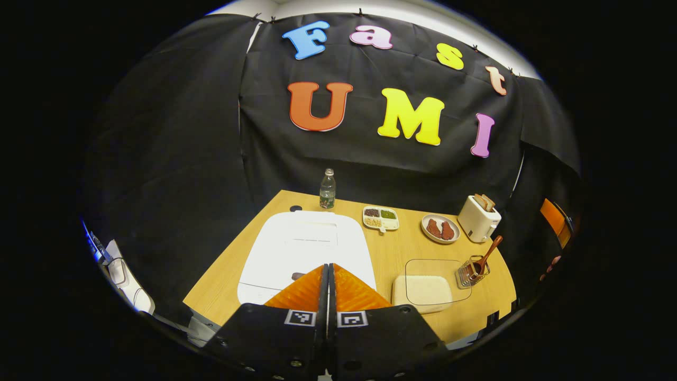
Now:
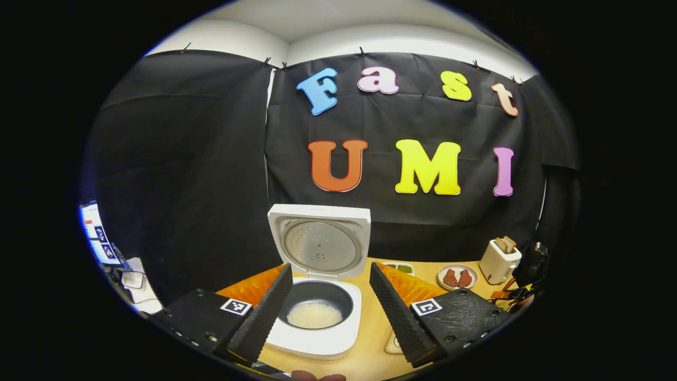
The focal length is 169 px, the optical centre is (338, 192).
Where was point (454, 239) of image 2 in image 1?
[431, 189]
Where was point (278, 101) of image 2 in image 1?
[260, 48]
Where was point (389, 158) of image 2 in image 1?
[374, 103]
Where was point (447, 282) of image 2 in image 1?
[431, 231]
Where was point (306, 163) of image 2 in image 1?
[284, 103]
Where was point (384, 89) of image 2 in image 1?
[377, 44]
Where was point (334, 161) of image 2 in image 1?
[315, 101]
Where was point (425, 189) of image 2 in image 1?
[407, 135]
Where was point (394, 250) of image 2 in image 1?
[374, 193]
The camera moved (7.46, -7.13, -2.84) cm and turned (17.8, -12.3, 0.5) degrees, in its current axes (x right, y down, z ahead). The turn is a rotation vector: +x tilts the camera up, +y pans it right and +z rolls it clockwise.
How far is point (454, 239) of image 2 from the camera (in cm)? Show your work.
Match in image 1: (431, 189)
Lens distortion: too large to triangulate
Estimated depth ≈ 73.4 cm
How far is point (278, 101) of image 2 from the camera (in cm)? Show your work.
Match in image 1: (260, 48)
Lens distortion: too large to triangulate
Estimated depth ≈ 88.6 cm
